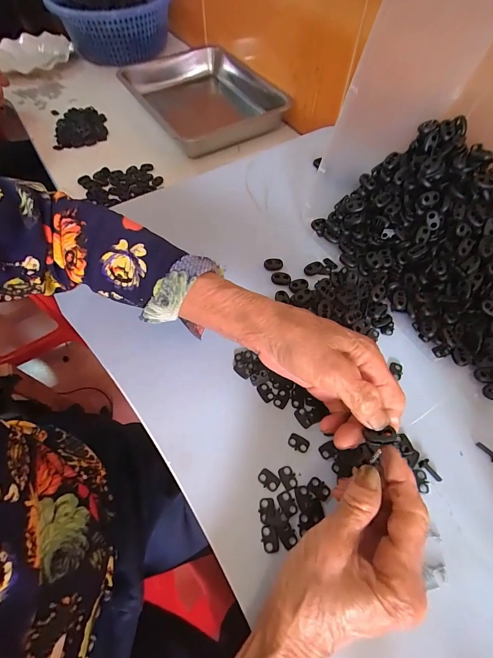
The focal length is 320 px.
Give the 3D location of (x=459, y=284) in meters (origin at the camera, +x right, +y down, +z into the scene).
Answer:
(0.223, -0.047, 0.331)

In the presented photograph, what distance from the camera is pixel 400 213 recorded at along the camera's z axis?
0.356 meters

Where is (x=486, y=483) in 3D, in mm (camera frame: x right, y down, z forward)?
(204, 132, 270)

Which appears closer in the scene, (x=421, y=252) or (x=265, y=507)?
(x=265, y=507)

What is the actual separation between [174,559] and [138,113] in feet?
2.537

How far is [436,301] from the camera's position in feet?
1.083

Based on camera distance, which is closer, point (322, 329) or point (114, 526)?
point (322, 329)

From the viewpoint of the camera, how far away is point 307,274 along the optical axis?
370mm

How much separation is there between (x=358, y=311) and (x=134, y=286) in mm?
223

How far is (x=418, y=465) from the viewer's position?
0.273 metres

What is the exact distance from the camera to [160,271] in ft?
0.835

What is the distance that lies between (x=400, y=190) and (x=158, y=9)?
737mm

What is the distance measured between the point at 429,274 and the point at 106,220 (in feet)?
1.060

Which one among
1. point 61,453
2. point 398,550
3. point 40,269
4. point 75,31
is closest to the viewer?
point 398,550

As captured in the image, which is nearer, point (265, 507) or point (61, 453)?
point (265, 507)

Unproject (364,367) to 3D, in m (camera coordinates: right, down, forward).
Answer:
(0.085, 0.028, 0.227)

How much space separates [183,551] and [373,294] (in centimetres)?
39.1

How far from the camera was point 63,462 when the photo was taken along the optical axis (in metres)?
0.337

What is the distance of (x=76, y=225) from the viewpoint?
256mm

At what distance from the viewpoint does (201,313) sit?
0.858 ft

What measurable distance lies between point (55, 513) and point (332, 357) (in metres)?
0.298

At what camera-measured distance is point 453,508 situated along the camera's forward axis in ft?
0.856

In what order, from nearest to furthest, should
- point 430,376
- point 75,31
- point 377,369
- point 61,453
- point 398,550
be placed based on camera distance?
1. point 398,550
2. point 377,369
3. point 430,376
4. point 61,453
5. point 75,31
